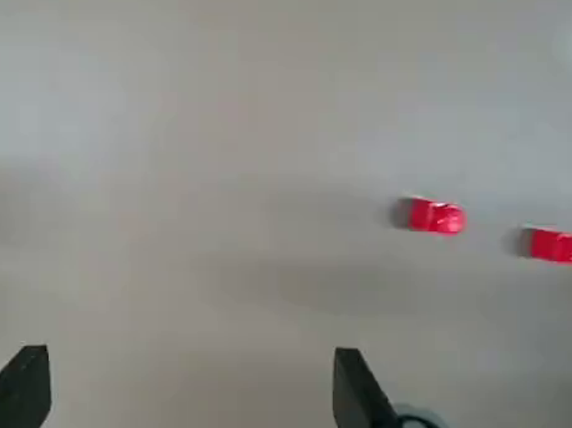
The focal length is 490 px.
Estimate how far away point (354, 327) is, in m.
0.525
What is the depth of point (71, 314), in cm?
50.6
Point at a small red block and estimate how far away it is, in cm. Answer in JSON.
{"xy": [435, 217], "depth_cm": 49.6}
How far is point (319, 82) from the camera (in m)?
0.501
